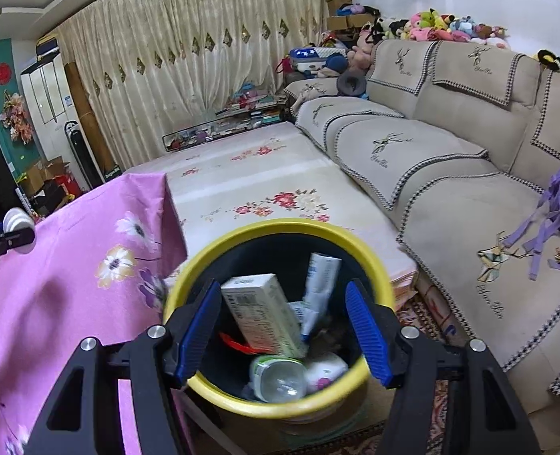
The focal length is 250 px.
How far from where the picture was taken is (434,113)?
1058mm

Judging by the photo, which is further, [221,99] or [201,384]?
[221,99]

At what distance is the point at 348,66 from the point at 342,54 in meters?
0.153

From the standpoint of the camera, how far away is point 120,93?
6.443 feet

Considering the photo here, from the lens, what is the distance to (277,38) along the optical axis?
2025 mm

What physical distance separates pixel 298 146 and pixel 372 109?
60.3cm

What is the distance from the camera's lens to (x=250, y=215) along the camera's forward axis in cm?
115.5

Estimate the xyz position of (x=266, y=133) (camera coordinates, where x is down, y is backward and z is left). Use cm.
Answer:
(-83.2, -206.3, 12.1)

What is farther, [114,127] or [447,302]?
[114,127]

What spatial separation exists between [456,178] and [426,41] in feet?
3.810

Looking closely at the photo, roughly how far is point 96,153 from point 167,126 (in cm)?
87.7

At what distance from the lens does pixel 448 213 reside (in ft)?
1.915

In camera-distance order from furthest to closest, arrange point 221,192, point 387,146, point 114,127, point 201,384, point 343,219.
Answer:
1. point 114,127
2. point 221,192
3. point 343,219
4. point 387,146
5. point 201,384

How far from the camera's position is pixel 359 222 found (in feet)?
3.230

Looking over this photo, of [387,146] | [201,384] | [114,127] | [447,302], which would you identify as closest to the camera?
[201,384]

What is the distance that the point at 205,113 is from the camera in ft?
8.000

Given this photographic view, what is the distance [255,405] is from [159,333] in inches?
5.15

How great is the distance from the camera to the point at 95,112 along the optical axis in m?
1.969

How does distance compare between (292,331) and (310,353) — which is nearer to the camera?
(292,331)

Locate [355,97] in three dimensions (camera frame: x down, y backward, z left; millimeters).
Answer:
(-1028, -1685, -596)

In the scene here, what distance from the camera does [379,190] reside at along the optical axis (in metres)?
0.905

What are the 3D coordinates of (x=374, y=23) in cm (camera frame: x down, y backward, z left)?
(-175.0, -145.5, -81.0)

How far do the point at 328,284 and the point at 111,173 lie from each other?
110.11 inches
